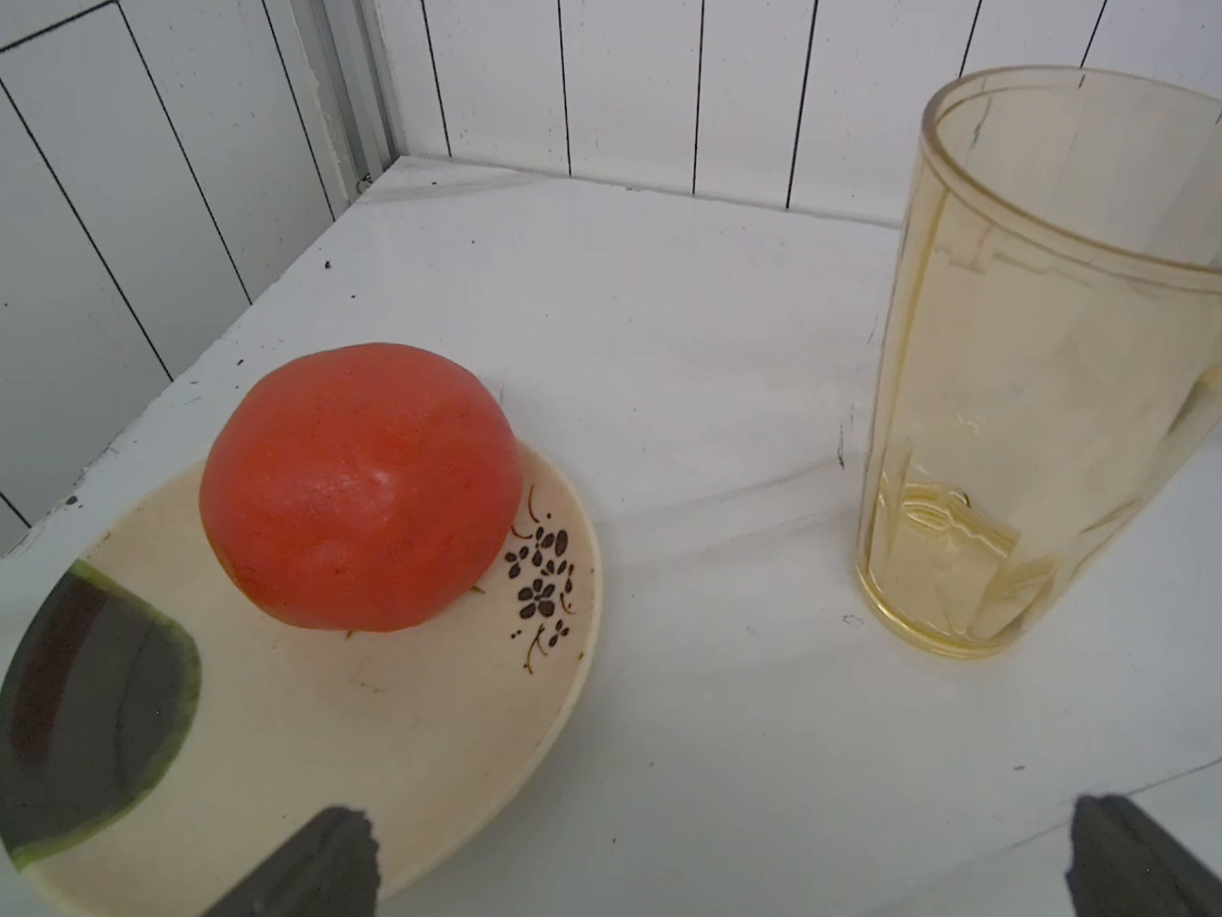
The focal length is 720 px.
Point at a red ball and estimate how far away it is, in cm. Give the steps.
Position in the image: (363, 485)
Endpoints: (273, 371), (450, 603)
Size in pixels = √((450 − 273)² + (603 − 371)²) = 292 px
Physical size ≈ 7.2 cm
Distance = focal length × physical size ÷ size in pixels = 720 × 7.2 ÷ 292 = 17.8 cm
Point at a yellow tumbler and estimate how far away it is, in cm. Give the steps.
Position in the image: (1104, 351)
Endpoints: (904, 221), (1188, 459)
Size in pixels = √((1188 − 904)² + (459 − 221)²) = 371 px
Physical size ≈ 7.2 cm
Distance = focal length × physical size ÷ size in pixels = 720 × 7.2 ÷ 371 = 14.0 cm
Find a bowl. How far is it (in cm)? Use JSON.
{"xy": [413, 777], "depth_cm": 18.1}
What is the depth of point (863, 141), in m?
0.390
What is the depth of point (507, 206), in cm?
37.7
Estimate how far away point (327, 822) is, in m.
0.087
